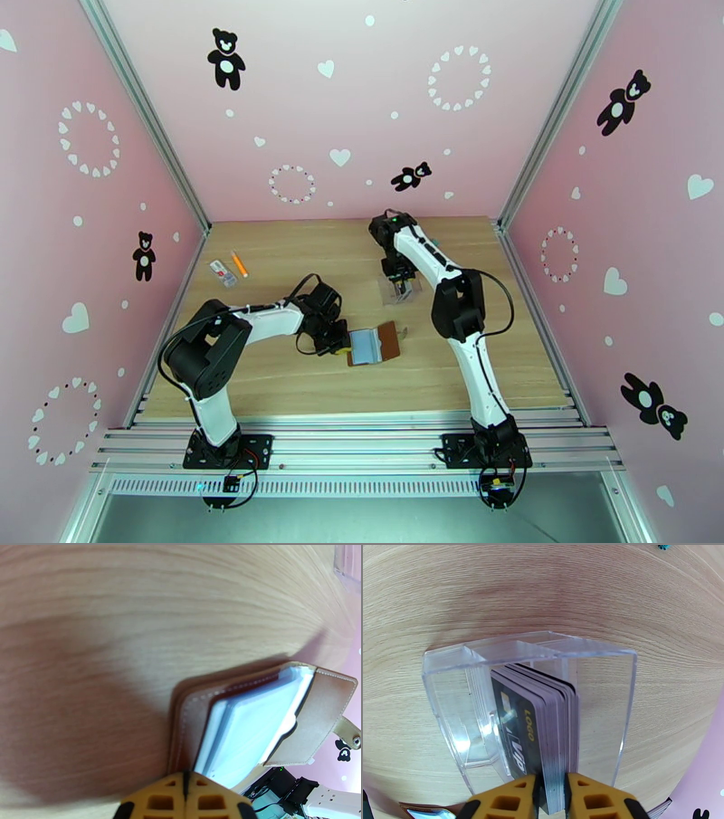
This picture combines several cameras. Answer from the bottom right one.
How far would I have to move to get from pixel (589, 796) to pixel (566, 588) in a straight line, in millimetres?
127
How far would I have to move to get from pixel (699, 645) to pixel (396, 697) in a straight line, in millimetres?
335
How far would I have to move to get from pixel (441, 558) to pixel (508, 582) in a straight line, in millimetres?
53
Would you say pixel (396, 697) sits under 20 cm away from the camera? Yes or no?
Yes.
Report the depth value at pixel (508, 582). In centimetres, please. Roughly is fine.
11
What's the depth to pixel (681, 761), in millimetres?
292
